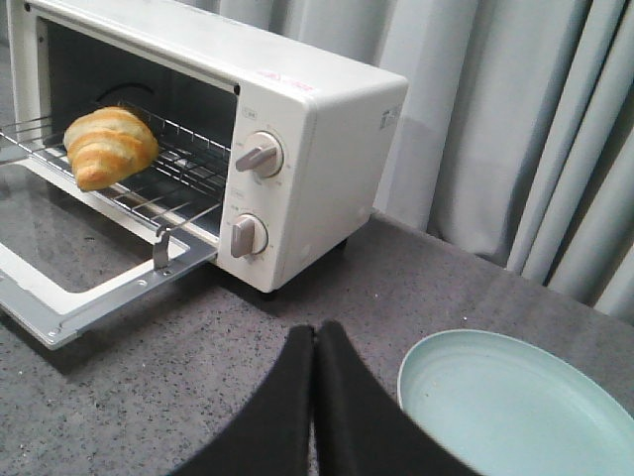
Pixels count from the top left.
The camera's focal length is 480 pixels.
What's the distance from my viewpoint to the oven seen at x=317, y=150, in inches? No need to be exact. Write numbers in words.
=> Fifteen inches
